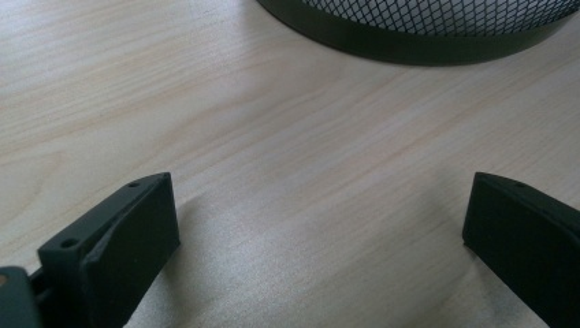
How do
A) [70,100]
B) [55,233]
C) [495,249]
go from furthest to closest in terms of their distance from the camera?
1. [70,100]
2. [55,233]
3. [495,249]

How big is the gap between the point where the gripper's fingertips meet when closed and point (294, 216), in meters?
0.021

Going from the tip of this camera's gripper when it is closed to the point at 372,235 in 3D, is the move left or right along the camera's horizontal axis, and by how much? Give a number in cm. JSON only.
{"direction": "right", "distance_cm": 2.5}

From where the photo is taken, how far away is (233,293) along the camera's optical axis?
0.372ft

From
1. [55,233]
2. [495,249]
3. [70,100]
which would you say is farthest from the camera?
[70,100]

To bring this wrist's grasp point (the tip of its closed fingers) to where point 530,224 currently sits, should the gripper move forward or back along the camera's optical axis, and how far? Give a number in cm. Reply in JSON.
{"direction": "back", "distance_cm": 3.7}

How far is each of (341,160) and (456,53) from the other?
0.294ft

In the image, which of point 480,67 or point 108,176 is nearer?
point 108,176

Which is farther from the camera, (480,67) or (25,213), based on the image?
(480,67)

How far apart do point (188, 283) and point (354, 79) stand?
12.7 centimetres

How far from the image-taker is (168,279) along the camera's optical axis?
0.343ft

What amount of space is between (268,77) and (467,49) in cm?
10.7

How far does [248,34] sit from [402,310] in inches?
6.32

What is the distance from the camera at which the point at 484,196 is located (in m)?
0.090

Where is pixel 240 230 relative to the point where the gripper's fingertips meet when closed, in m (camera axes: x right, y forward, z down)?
(-0.030, 0.010, 0.020)

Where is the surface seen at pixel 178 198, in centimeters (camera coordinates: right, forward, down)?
(-4.9, 13.0, 1.5)

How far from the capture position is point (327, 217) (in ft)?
0.417

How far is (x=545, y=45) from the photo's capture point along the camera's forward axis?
0.575 ft

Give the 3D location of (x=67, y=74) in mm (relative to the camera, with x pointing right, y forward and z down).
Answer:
(-120, 158, -48)

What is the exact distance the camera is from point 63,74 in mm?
158

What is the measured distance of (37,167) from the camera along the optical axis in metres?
0.134

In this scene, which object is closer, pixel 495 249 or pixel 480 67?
pixel 495 249

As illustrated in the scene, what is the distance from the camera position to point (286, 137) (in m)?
0.144

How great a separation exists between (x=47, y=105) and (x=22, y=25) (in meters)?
0.067

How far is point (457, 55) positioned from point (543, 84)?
0.052 m

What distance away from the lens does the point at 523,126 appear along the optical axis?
151 mm

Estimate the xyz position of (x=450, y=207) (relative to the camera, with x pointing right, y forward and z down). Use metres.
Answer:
(0.071, 0.131, 0.019)
